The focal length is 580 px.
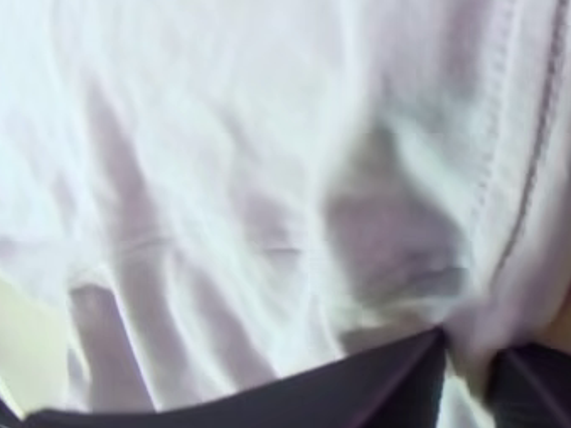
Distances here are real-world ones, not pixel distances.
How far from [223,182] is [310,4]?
5.0cm

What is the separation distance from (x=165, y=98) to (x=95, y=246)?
0.274 feet

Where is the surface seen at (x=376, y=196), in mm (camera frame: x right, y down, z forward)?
(16, -3, 103)

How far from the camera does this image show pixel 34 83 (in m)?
0.203

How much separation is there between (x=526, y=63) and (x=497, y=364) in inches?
1.99

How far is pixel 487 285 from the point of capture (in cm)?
9.3

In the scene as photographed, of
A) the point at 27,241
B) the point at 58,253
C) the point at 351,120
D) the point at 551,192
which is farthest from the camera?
the point at 27,241

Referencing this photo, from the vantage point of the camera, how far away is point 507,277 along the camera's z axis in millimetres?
89

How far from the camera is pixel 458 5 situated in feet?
0.268

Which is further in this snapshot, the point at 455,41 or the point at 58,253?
the point at 58,253

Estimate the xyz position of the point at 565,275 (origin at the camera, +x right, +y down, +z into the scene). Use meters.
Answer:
(0.044, 0.010, 0.085)

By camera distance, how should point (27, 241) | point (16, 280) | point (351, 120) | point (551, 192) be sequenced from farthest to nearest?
point (16, 280) → point (27, 241) → point (351, 120) → point (551, 192)

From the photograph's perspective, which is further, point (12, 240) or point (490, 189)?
point (12, 240)

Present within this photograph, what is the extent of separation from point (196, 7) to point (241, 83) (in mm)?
22

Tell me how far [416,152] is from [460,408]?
2.15 inches

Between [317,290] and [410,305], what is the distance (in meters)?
0.024

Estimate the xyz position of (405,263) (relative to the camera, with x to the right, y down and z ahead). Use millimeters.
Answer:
(22, 9, 104)

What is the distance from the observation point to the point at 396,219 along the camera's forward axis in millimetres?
103

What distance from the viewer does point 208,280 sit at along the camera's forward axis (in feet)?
0.522

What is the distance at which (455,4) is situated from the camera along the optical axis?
0.269ft

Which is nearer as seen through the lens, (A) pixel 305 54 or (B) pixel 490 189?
(B) pixel 490 189

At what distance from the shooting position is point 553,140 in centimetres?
7.7

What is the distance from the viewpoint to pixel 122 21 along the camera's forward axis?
5.85 inches
